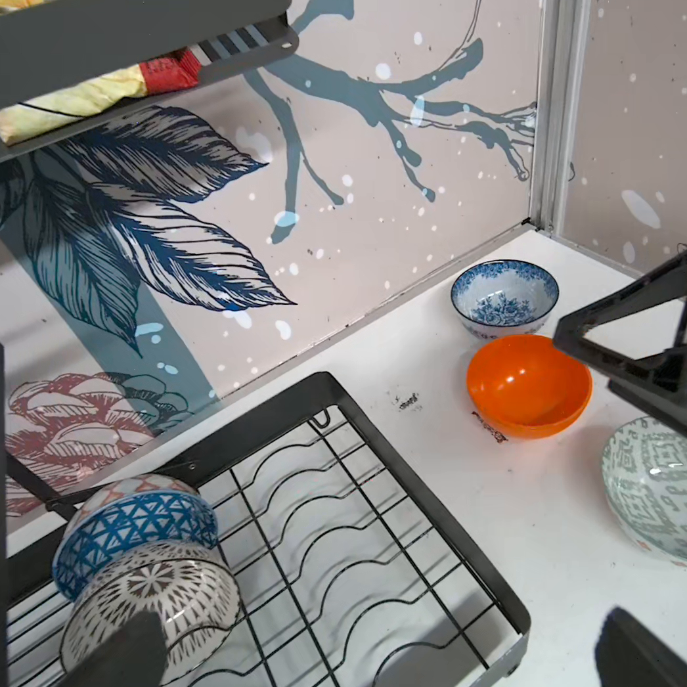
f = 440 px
Q1. Sideways adjustment for the blue triangle bowl near (137,531)? No need to be exact.
A1. Left 18 centimeters

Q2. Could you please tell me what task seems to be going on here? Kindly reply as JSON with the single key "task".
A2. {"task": "moving bowls between the white surface and the wire rack"}

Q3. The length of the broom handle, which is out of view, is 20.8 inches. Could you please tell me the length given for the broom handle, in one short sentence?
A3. The broom handle is given as 20.8 inches long.

Q4. Figure out whether the glossy orange bowl near (530,387) lies left or right of the hand.
A4. Right

Q5. How far should the end effector advance along its axis to be level with the blue triangle bowl near (137,531)? No need to be exact.
A5. 18 centimeters

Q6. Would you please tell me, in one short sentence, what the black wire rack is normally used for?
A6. It is normally used for holding and draining dishes.

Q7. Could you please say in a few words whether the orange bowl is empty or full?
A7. Empty

